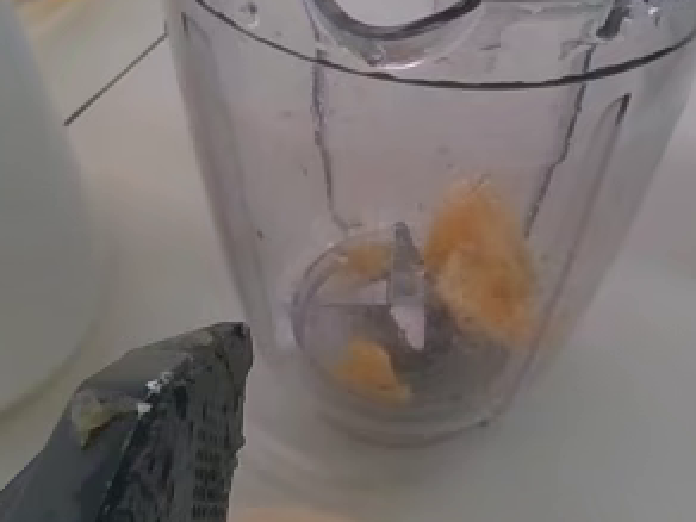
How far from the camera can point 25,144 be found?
25.9 cm

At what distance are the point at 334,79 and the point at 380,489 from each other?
0.157 m

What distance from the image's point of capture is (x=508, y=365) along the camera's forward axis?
262 millimetres

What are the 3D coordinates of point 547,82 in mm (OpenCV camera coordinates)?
(34, -31, 160)

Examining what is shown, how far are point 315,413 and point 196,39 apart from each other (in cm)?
13.9

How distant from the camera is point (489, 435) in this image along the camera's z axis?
0.295 metres

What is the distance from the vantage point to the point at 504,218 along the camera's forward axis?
20.0 cm

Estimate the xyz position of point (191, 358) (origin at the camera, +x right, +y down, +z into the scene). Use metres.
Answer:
(-0.014, 0.009, 0.089)

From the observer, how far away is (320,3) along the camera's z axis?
15.2cm

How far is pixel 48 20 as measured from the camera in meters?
0.435

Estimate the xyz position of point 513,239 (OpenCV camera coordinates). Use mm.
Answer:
(37, -5, 208)

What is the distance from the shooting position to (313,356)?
0.843ft

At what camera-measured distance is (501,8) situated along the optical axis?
14.6 cm

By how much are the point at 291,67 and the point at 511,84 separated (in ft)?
0.124

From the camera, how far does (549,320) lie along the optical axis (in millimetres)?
254
